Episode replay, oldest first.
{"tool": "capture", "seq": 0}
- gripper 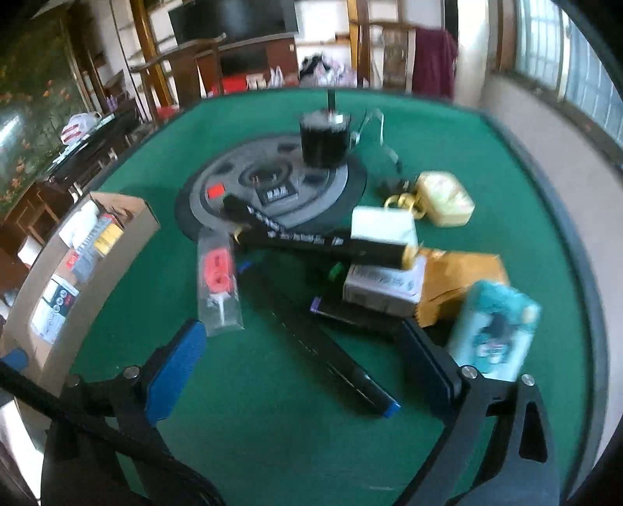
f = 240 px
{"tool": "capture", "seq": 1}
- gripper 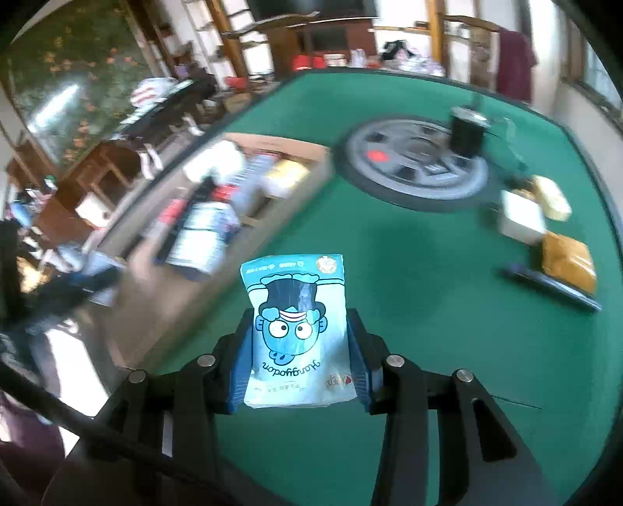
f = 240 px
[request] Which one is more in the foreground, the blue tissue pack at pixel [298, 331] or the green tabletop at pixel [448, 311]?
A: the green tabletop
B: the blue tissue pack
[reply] B
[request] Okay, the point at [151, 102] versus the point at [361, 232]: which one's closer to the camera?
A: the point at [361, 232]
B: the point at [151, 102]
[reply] A
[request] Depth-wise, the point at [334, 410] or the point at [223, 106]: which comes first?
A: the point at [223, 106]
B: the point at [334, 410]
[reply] B
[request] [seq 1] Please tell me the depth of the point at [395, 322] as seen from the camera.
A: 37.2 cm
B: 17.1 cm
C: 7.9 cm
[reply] B
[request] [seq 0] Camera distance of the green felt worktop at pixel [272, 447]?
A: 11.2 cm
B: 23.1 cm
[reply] A
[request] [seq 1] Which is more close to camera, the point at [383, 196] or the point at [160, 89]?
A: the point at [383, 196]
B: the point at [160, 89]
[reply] A
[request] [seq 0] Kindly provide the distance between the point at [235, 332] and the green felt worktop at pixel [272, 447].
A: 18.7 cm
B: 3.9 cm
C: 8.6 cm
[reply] C
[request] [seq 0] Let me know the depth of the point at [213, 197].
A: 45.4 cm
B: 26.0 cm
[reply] B
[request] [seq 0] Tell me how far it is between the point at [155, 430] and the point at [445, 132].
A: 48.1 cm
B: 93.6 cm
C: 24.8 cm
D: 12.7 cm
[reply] A
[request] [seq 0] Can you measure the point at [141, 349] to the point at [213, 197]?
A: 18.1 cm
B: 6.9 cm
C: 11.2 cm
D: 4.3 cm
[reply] A
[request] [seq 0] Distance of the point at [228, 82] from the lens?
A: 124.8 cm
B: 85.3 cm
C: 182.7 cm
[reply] C
